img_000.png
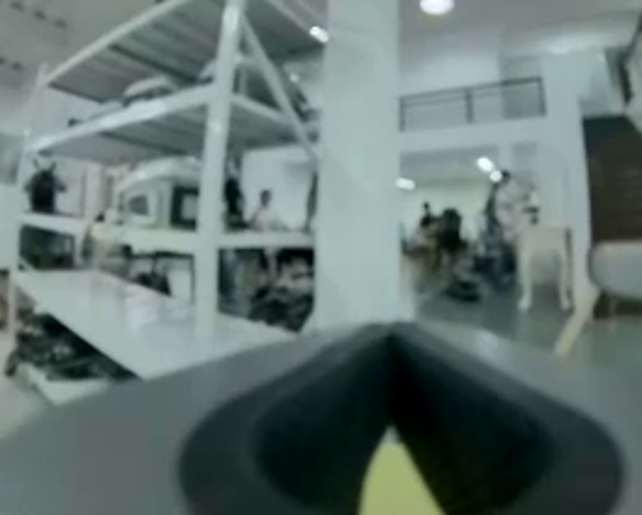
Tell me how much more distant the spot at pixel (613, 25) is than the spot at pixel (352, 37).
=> roughly 3.12 m
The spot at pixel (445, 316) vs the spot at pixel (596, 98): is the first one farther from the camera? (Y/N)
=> N
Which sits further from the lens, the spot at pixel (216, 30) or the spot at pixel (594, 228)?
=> the spot at pixel (594, 228)
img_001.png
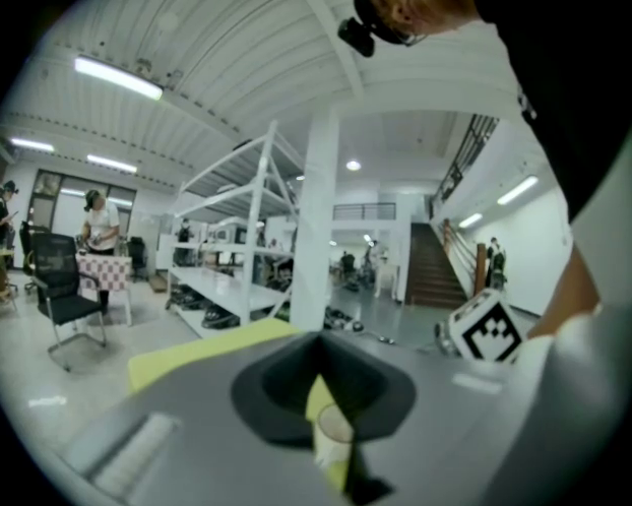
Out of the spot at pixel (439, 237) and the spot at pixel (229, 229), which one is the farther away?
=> the spot at pixel (439, 237)
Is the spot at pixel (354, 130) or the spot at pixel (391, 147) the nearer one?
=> the spot at pixel (354, 130)
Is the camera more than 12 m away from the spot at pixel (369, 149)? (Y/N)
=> N
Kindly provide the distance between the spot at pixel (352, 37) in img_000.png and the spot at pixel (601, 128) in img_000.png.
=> roughly 5.30 m
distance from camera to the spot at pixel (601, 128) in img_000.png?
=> roughly 4.35 m
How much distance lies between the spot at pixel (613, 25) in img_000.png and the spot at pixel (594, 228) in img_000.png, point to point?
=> roughly 5.21 m
